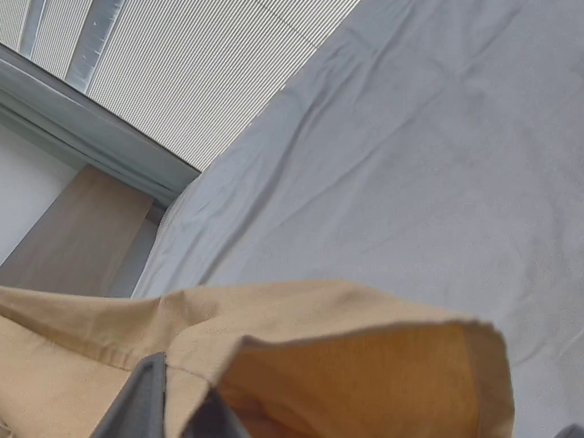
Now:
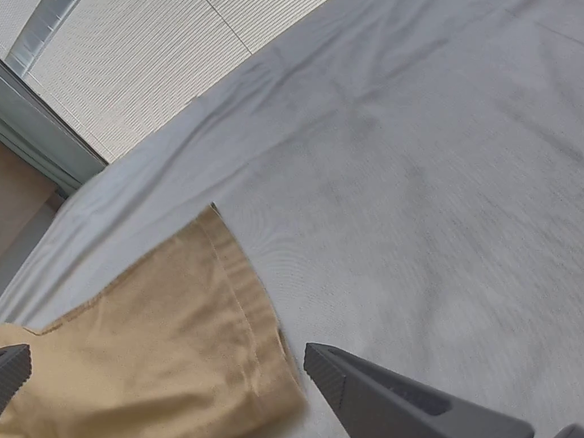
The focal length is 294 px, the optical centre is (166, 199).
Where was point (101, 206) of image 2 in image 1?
[216, 210]
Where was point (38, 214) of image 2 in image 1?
[141, 228]
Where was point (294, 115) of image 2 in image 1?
[405, 96]
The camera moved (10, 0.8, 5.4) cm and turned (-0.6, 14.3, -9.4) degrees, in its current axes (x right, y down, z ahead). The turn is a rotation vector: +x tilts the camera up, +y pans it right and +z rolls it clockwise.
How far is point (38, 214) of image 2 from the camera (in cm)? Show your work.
Match in image 1: (141, 228)
Lens distortion: too large to triangulate
Depth by eye: about 125.1 cm
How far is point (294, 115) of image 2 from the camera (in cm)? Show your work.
Match in image 1: (405, 96)
Lens distortion: too large to triangulate
Depth by eye: about 34.8 cm
